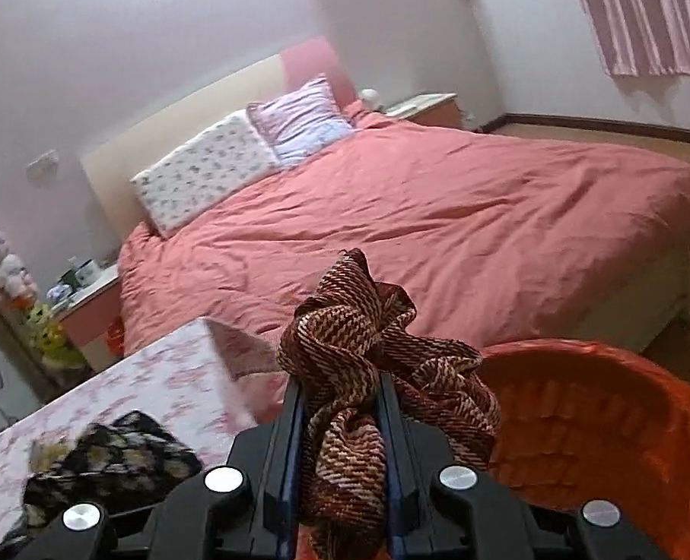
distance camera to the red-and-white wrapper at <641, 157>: Not in view.
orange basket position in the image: <633, 387>
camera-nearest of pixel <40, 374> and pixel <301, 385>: Pixel <301, 385>.
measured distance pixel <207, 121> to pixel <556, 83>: 2.0m.
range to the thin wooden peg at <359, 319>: Not in frame.
